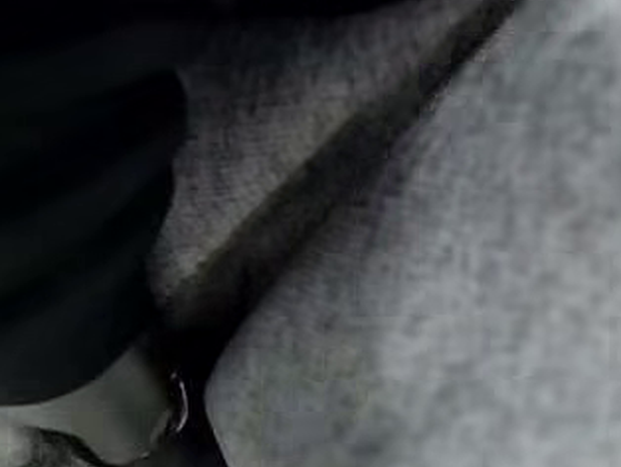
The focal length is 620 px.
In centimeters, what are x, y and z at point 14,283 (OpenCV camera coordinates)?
(-3.9, 0.7, 8.4)

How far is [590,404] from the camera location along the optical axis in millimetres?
75

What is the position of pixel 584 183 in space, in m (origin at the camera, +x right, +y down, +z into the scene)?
(0.032, -0.006, 0.073)

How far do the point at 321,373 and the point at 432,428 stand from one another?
0.063ft

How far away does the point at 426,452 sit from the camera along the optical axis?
8.6 cm

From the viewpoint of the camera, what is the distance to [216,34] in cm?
8.3

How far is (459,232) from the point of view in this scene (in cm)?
8.5

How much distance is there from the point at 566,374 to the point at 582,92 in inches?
1.37

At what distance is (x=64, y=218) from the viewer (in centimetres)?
7.8

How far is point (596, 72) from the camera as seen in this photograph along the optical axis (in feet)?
0.230

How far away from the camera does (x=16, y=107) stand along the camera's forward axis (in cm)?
5.7

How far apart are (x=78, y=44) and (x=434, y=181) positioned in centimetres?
5.3

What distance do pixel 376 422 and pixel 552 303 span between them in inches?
1.21

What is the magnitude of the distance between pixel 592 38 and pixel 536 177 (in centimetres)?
1.6

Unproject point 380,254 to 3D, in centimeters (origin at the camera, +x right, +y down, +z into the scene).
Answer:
(1.1, 0.3, 9.3)

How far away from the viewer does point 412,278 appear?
0.091 metres

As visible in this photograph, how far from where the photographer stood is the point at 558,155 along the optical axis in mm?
74
